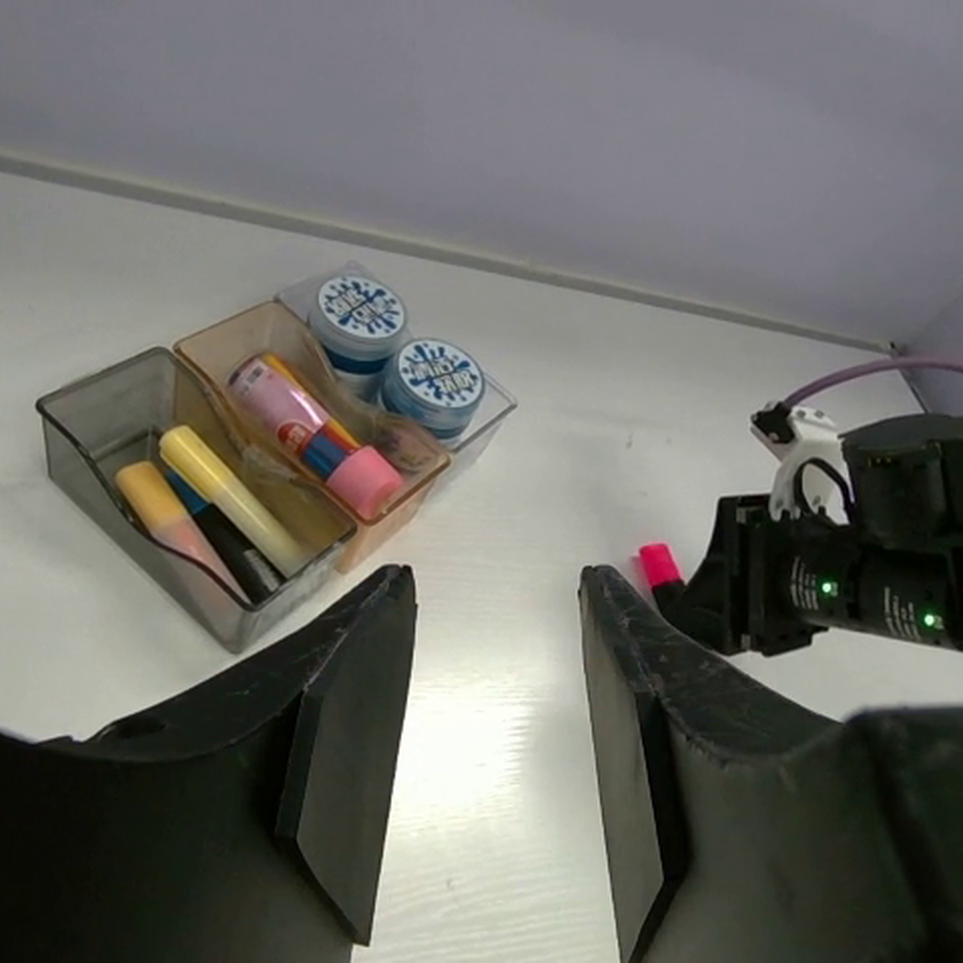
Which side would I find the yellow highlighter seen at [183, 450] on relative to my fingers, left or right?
left
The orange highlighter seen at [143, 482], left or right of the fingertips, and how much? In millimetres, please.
My estimate is 210 millimetres to the left.
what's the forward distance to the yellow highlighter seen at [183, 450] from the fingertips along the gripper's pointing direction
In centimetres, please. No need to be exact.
Close to 22 centimetres.
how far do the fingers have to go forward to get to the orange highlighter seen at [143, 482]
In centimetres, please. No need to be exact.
The orange highlighter seen at [143, 482] is 20 centimetres ahead.
